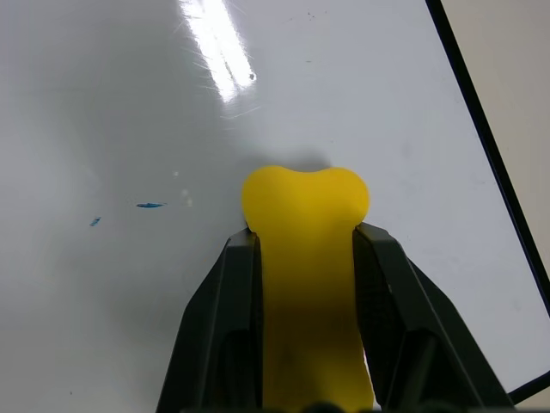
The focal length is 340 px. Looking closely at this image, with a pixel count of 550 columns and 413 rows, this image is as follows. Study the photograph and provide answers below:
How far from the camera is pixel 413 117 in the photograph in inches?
4.44

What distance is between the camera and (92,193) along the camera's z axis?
0.334ft

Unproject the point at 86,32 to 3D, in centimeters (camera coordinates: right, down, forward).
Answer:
(-5.4, -5.1, 9.8)

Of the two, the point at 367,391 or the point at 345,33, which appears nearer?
the point at 367,391

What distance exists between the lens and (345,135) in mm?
111

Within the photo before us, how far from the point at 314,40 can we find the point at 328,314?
0.271 feet

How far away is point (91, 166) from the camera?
10.1 cm

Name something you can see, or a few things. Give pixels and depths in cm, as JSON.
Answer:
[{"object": "eraser", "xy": [306, 259], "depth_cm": 8.8}]

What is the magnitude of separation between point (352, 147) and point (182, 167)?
0.055 m

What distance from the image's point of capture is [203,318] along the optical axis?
0.065 meters

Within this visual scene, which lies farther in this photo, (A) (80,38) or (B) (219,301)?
(A) (80,38)

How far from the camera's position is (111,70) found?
0.100m

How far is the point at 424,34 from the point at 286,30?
46 millimetres

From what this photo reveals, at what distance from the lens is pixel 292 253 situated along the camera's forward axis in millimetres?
88

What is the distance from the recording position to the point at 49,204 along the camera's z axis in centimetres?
10.0

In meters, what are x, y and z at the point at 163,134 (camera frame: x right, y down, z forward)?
(-0.033, -0.022, 0.103)

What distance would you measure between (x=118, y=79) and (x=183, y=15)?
2.7 centimetres
